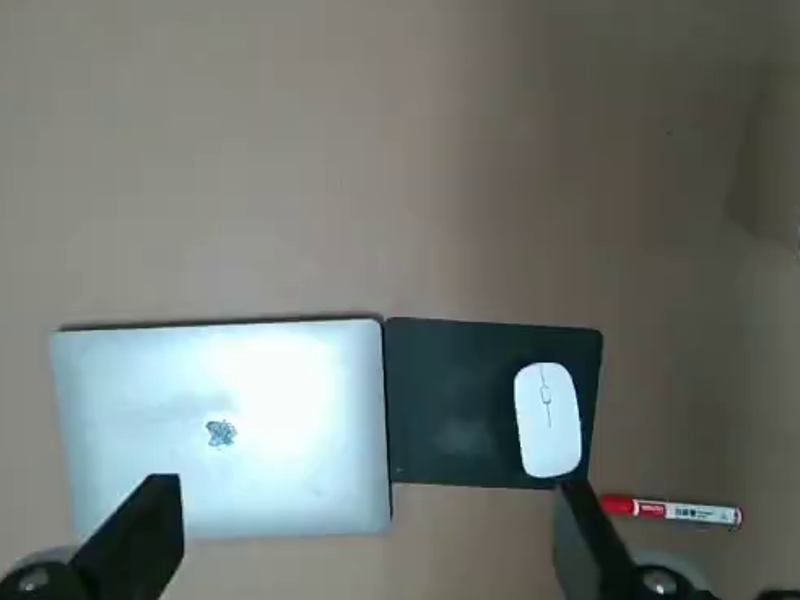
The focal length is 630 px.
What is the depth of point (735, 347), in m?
0.600
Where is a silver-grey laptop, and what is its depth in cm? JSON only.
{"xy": [264, 413], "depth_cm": 58.9}
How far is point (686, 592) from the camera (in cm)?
9.3
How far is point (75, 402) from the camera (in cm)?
58.5
